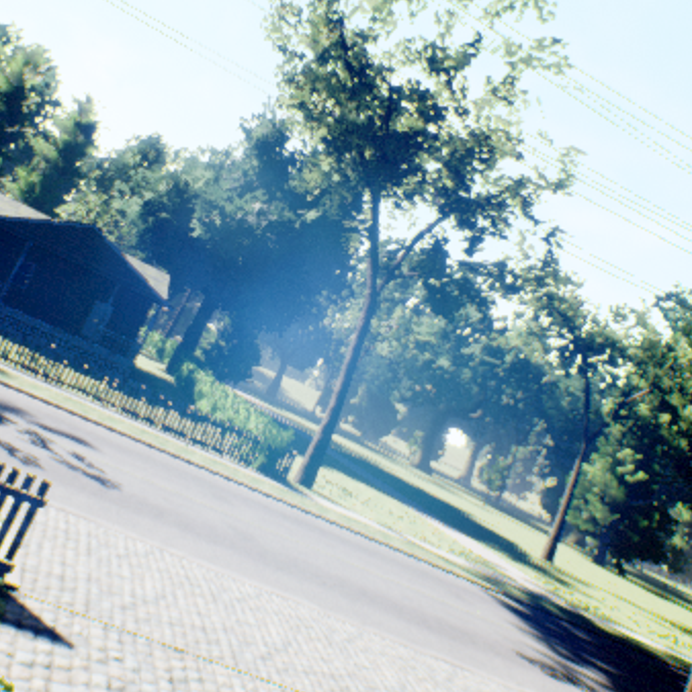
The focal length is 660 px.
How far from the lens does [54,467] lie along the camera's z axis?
1339 centimetres

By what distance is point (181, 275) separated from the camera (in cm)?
5306

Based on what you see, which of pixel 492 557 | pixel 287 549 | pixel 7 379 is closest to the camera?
pixel 287 549

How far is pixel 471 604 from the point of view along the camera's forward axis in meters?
21.2

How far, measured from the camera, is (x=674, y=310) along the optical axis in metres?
80.7

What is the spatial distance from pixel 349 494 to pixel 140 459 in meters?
15.7

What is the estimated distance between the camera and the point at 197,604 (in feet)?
33.9

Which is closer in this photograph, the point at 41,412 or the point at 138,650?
the point at 138,650

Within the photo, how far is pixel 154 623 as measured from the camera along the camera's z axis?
9103mm

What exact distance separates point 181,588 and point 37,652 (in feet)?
11.7

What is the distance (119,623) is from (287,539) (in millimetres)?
9151

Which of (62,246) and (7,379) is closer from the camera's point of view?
(7,379)

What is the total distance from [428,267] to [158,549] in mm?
19507

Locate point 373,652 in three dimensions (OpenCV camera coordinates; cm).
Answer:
(36, 512, 1234)

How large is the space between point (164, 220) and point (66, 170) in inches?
1223

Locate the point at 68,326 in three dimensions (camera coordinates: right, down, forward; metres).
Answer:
(-16.49, -1.22, 37.32)

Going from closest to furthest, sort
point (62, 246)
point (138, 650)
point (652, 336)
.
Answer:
1. point (138, 650)
2. point (62, 246)
3. point (652, 336)

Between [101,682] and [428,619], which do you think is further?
[428,619]

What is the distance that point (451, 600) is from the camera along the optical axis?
797 inches

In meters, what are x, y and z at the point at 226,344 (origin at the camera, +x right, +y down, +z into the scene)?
(-11.54, -0.38, 61.72)

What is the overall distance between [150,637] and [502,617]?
15.3 metres

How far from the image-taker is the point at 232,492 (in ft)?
65.5

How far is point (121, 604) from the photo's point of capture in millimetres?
9084
